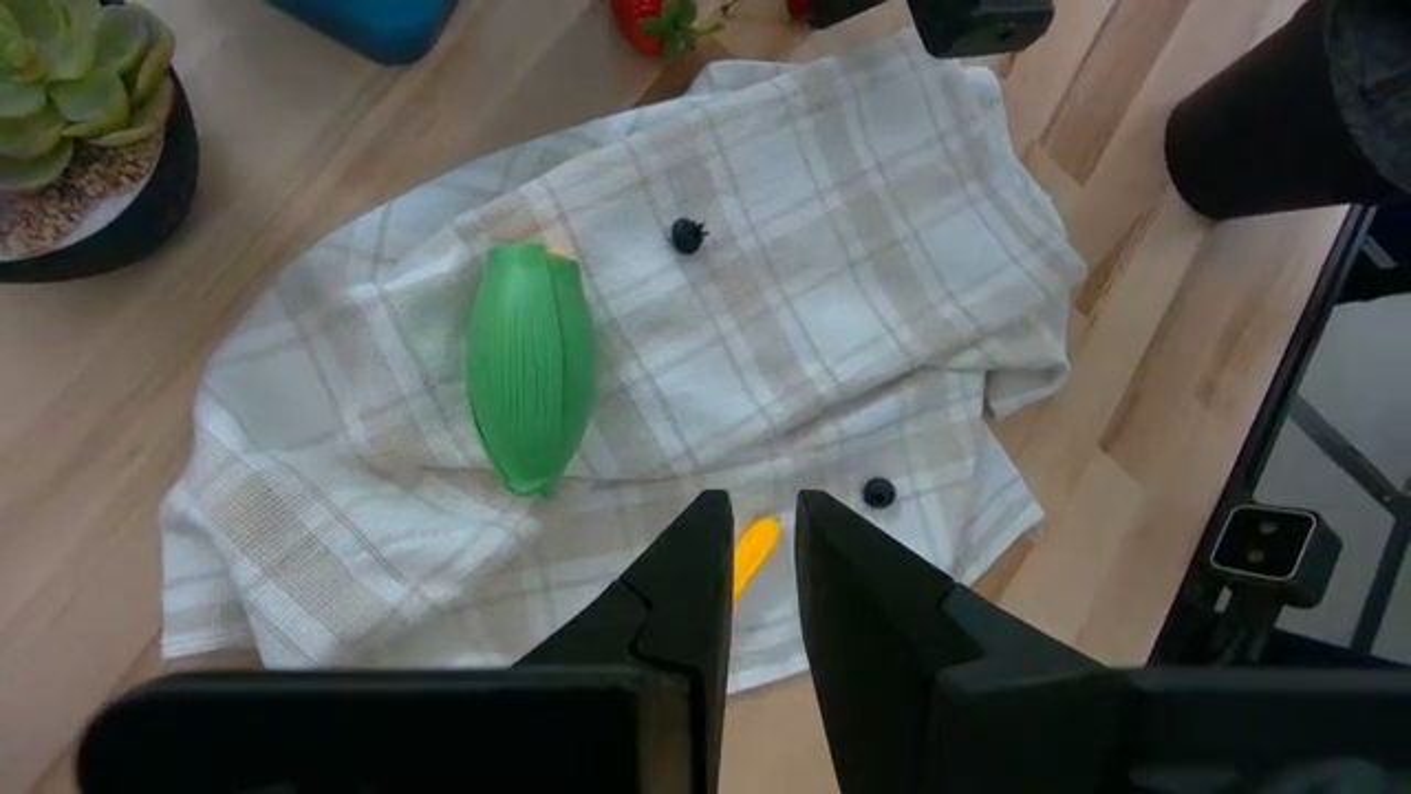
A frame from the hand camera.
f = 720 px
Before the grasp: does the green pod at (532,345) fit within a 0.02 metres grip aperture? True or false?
false

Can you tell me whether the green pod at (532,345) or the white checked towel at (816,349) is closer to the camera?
the green pod

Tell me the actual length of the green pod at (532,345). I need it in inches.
3.5 inches

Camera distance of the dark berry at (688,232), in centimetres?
29.9 centimetres

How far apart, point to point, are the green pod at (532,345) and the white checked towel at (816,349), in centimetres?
13.9 centimetres

